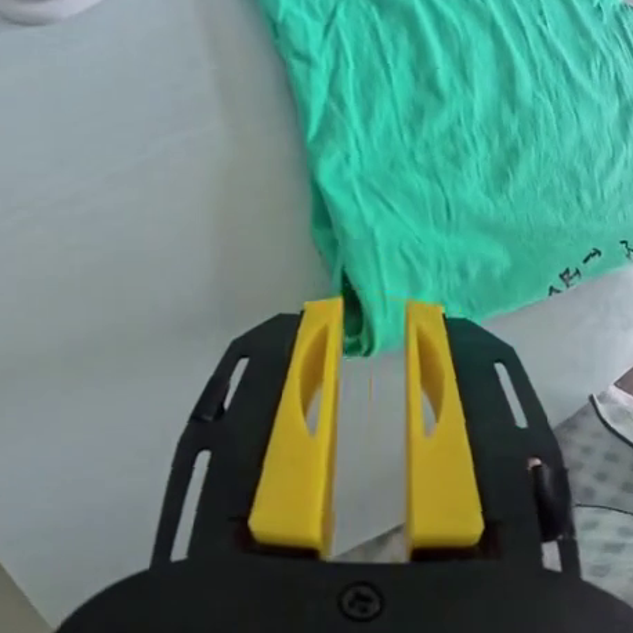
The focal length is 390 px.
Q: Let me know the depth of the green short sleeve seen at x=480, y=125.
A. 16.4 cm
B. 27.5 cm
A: B. 27.5 cm
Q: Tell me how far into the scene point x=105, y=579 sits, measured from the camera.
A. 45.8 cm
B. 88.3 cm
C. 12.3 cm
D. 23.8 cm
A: D. 23.8 cm
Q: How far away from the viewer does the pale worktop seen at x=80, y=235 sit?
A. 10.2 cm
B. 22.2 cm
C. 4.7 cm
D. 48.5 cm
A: B. 22.2 cm
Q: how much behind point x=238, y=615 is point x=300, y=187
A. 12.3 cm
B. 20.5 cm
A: B. 20.5 cm
